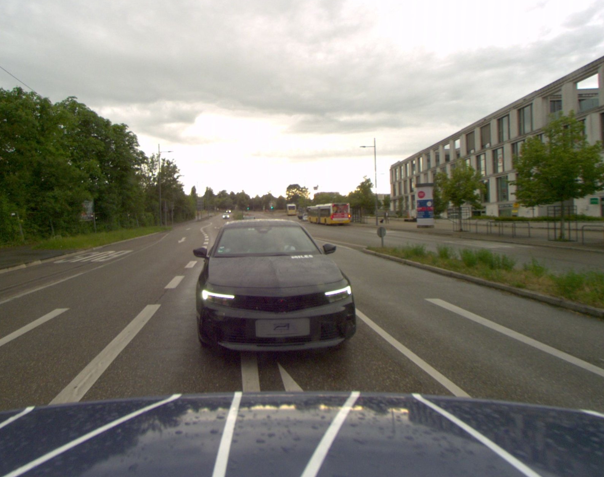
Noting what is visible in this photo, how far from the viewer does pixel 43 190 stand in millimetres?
23301

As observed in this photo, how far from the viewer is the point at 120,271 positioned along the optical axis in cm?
1059

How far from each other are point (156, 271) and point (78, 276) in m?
2.37

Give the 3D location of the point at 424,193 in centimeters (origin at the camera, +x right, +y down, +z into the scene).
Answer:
(1069, -419, 3430)

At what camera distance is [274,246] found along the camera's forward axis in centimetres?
545

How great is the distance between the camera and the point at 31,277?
379 inches

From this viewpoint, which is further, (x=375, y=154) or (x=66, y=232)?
(x=375, y=154)

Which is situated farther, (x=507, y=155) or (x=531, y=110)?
(x=507, y=155)

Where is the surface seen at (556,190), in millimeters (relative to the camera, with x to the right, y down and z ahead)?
(12817, -2581, 20817)

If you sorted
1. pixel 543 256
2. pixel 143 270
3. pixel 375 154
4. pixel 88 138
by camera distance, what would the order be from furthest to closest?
1. pixel 375 154
2. pixel 88 138
3. pixel 543 256
4. pixel 143 270

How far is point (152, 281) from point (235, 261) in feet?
14.1

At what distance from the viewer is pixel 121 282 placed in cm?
854

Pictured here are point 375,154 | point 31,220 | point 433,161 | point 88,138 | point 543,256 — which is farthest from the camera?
point 433,161

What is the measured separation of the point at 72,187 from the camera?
2354 cm

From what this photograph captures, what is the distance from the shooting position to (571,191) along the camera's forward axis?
20.9 meters

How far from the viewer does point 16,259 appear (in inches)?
483

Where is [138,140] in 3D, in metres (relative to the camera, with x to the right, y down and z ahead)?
(-19.00, -11.21, 36.49)

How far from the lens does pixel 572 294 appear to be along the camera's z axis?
6.58m

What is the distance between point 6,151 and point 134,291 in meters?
19.1

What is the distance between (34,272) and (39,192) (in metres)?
14.6

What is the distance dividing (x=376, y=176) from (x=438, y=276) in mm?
34165

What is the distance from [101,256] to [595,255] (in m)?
20.7
